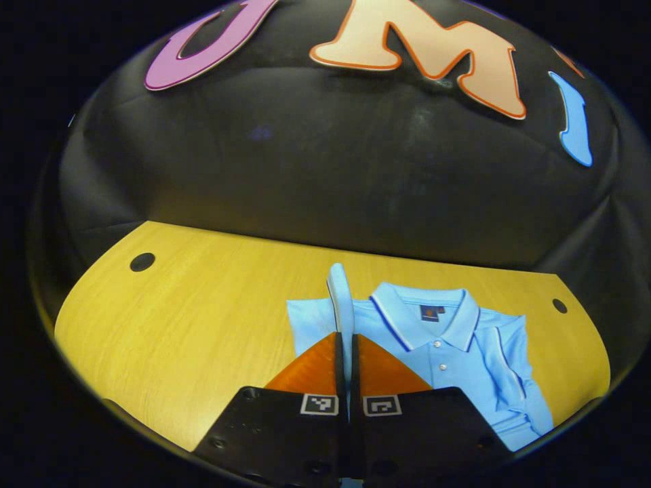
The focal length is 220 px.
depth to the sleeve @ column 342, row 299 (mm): 147
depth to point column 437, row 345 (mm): 190
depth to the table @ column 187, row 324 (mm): 192
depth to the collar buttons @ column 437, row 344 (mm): 191
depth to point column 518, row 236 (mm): 286
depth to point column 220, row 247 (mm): 321
